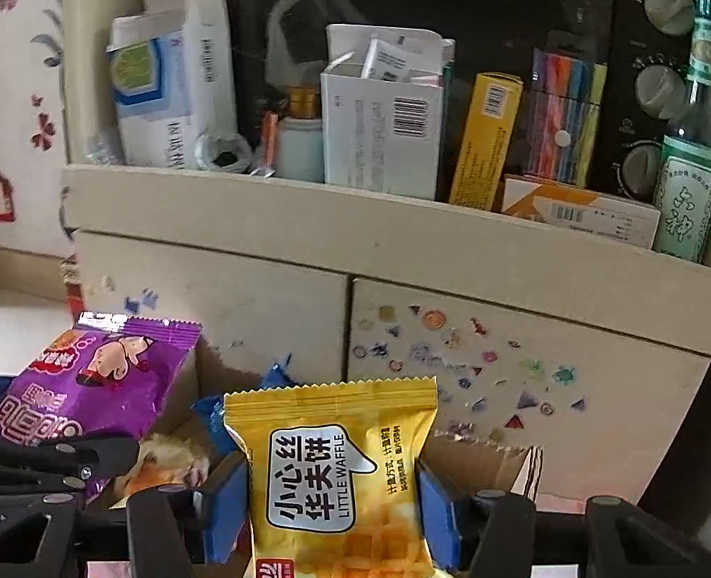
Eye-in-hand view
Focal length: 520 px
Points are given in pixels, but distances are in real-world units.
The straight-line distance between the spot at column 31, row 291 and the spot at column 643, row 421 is 136.0 cm.
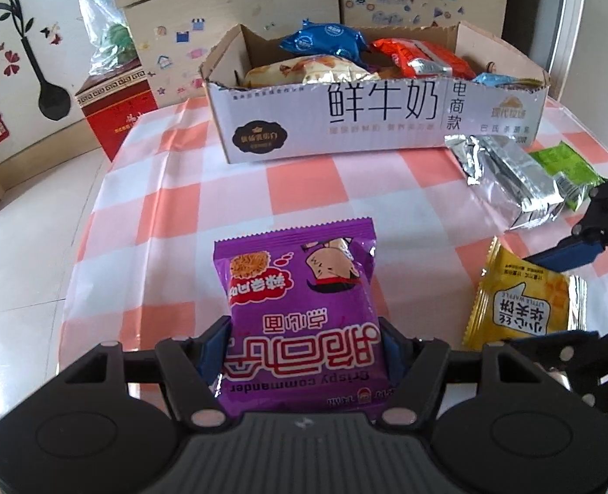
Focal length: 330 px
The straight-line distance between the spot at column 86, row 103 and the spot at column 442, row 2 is 64.9 cm.
